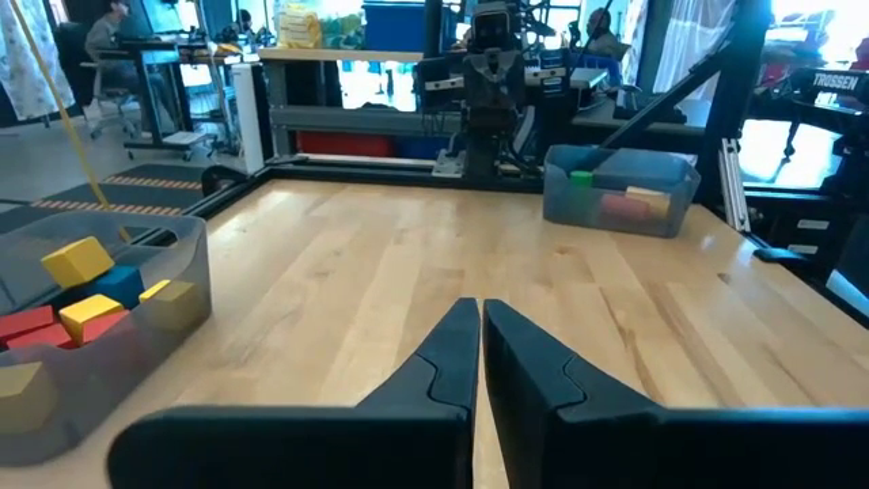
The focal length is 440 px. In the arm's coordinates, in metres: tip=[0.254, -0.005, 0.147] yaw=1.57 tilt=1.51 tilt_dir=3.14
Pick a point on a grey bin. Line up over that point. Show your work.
Grey bin: pixel (94, 306)
Where the gripper would land: below the image
Error right in the image ≈ -0.275 m
Error up in the image ≈ 0.200 m
Image right, in the arm's axes = (cos(yaw), sin(yaw)) = (cos(1.57), sin(1.57)) = (0.001, 1.000)
Image up, in the arm's axes = (-sin(yaw), cos(yaw)) = (-1.000, 0.001)
Move = error right × image right + error up × image up = -0.275 × (0.001, 1.000) + 0.200 × (-1.000, 0.001) = (-0.200, -0.275) m
New position = tip + move = (0.254, -0.005) + (-0.200, -0.275) = (0.054, -0.280) m
Distance to move = √((-0.200)² + (-0.275)²) = 0.340 m
Lined up to begin with (within 0.02 m)? 0.340 ≥ 0.02, so no
